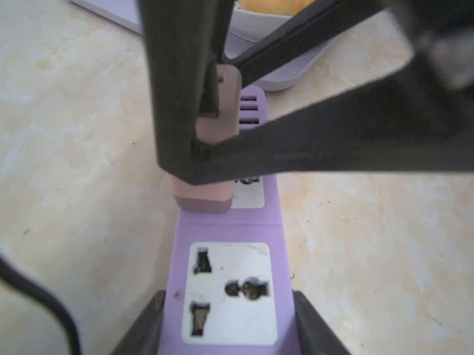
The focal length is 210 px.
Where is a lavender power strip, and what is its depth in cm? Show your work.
Pixel: (243, 225)
Opposite edges: (170, 264), (288, 264)
Span in pixels = 288 − 170 = 118 px
Actual span ≈ 4.5 cm
Distance = focal length × actual span ÷ span in pixels = 210 × 4.5 ÷ 118 = 8.0 cm
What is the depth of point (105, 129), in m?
0.159
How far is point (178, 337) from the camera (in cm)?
6.8
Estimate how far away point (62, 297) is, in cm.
9.9
